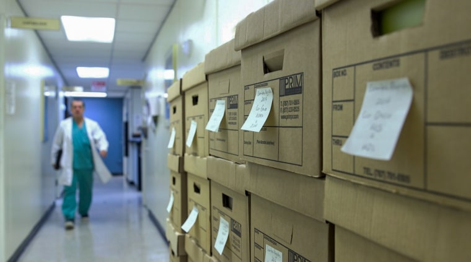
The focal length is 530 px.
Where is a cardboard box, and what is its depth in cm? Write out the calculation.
Position in the image: (232, 95)
Edges: (223, 44), (228, 158)
Size in the image = √((228 - 223)² + (158 - 44)²) = 114 px
Physical size ≈ 25.3 cm
Distance from the camera = focal length · physical size / size in the image = 530 · 25.3 / 114 = 117.6 cm
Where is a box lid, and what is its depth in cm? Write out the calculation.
Position in the image: (228, 174)
Edges: (207, 160), (247, 184)
Size in the image = √((247 - 207)² + (184 - 160)²) = 47 px
Physical size ≈ 10.2 cm
Distance from the camera = focal length · physical size / size in the image = 530 · 10.2 / 47 = 115.0 cm
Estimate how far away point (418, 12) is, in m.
0.85
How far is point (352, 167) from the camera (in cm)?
89.5
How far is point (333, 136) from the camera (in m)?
0.92
